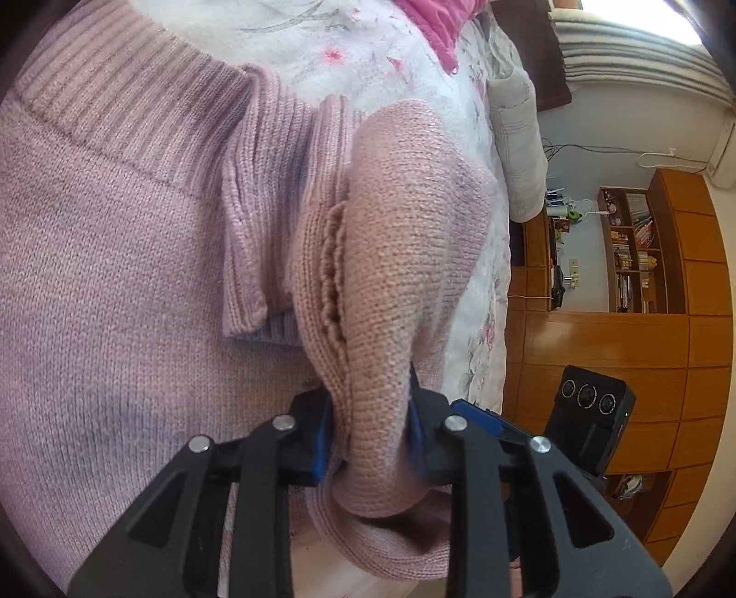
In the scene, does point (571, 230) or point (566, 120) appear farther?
point (571, 230)

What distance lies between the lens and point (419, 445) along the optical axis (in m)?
0.074

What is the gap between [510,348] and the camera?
1.827m

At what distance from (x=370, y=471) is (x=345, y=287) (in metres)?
0.064

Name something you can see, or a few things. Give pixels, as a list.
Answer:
- floral bedspread (350, 55)
- dusty-pink knitted sweater (115, 285)

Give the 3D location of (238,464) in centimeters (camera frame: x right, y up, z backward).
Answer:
(-3.8, -4.7, -6.5)

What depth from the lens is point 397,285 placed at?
8.5cm

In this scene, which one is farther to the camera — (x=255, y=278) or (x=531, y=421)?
(x=531, y=421)

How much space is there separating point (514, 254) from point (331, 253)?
2.140 metres

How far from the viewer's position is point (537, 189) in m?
0.921

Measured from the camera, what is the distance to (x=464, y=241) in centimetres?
10.8

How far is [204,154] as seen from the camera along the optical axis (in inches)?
3.80

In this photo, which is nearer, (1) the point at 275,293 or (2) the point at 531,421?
(1) the point at 275,293

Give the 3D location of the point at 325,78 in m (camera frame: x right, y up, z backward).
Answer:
(-0.030, 0.156, -0.151)

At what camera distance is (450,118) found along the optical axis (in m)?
0.265

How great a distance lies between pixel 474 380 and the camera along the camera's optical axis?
1.495ft

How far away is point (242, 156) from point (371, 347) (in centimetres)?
9.2

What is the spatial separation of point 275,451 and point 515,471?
0.070 metres
